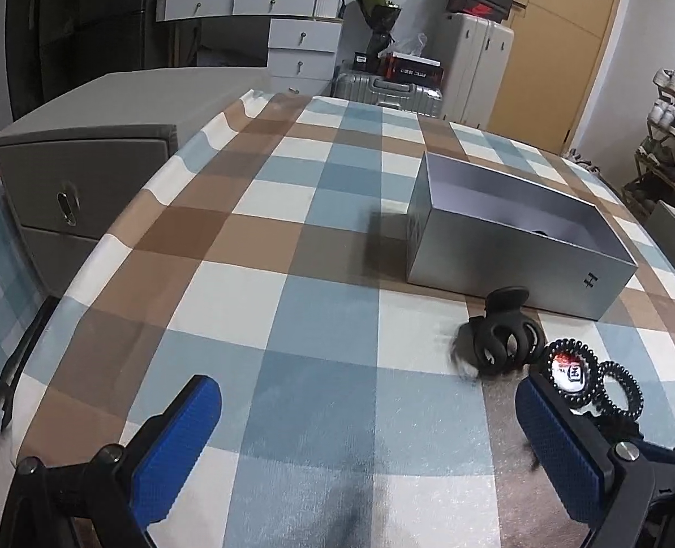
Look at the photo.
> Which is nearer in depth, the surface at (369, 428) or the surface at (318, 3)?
surface at (369, 428)
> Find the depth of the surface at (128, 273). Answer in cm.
21.7
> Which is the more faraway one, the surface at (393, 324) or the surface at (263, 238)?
surface at (263, 238)
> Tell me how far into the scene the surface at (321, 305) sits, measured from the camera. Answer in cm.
21.9
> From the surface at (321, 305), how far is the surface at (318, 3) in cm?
164.1
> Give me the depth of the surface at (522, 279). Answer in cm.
22.4
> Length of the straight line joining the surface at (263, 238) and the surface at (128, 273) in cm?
10.7
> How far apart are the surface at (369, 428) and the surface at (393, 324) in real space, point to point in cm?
7.2
